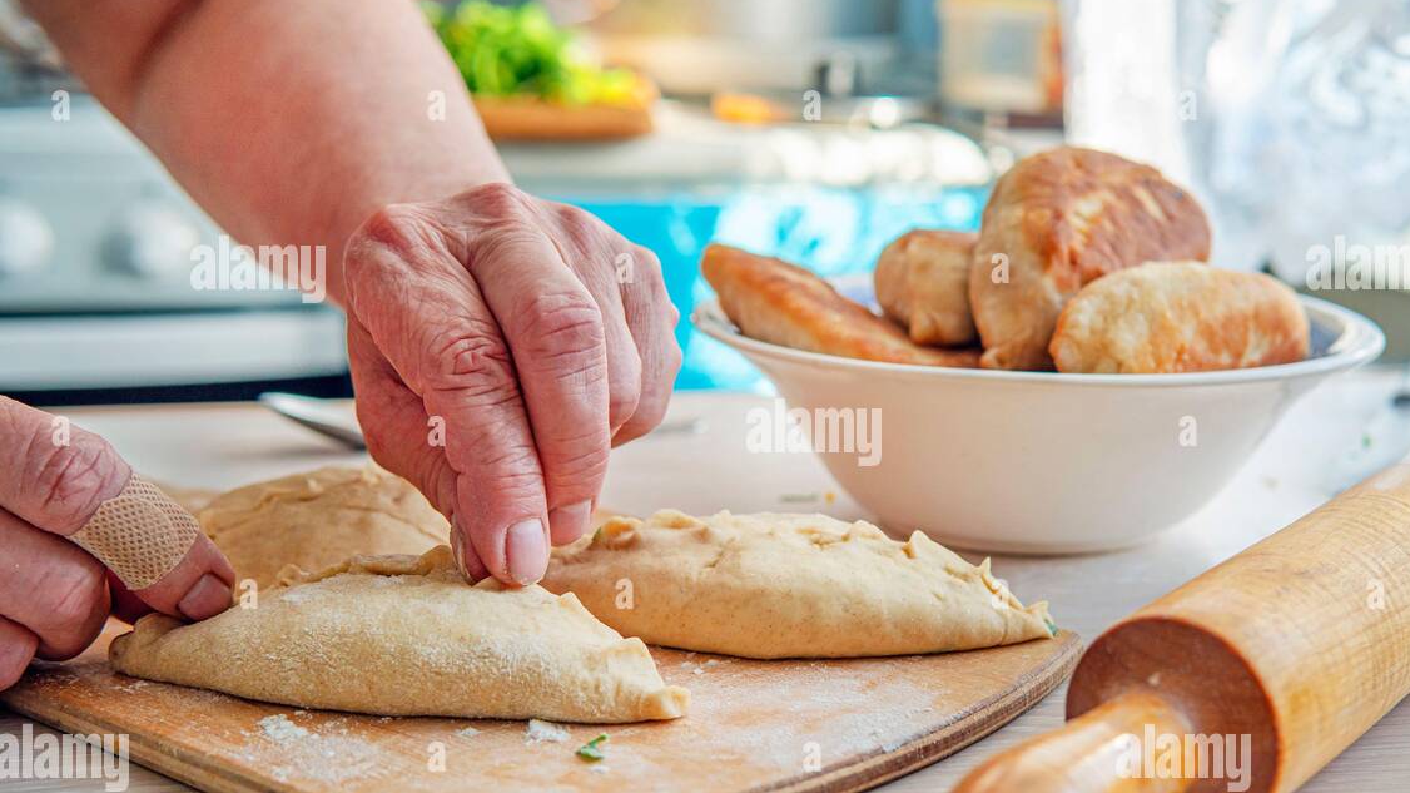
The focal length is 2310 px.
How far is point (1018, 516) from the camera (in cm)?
78.0
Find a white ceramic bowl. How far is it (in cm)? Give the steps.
Pixel: (1046, 437)
Edges: (815, 441), (1383, 348)
Span in the image = √((1383 − 815)² + (441 − 348)²) = 576 px
True span ≈ 19.1 cm
Depth = focal length × true span / span in the image = 2310 × 19.1 / 576 = 76.6 cm
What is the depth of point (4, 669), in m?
0.636
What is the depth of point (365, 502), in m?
0.754
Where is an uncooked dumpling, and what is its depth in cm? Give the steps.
Pixel: (408, 649)
Edges: (115, 639), (688, 693)
Span in the image = √((688 − 115)² + (693 − 639)²) = 576 px
True span ≈ 15.8 cm
Depth = focal length × true span / span in the image = 2310 × 15.8 / 576 = 63.4 cm
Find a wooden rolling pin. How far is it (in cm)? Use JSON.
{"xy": [1236, 687], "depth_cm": 56.1}
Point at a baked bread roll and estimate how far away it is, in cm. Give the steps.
Pixel: (809, 311)
Edges: (701, 269), (976, 363)
Span in the image = √((976 − 701)² + (363 − 269)²) = 291 px
True span ≈ 9.9 cm
Depth = focal length × true span / span in the image = 2310 × 9.9 / 291 = 78.6 cm
